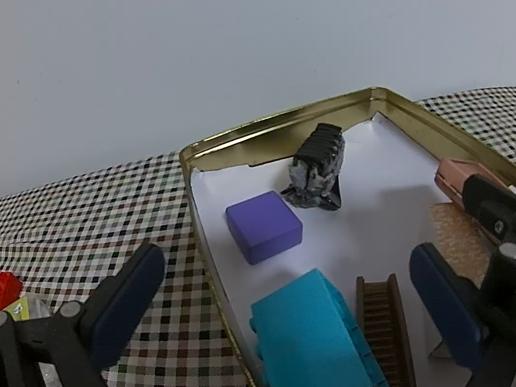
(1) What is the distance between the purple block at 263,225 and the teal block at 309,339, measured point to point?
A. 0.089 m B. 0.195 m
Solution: A. 0.089 m
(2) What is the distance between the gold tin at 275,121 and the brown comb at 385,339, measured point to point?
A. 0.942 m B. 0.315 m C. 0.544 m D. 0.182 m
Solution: D. 0.182 m
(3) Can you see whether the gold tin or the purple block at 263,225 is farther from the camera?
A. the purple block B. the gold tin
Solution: B. the gold tin
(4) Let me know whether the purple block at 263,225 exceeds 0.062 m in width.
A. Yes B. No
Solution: B. No
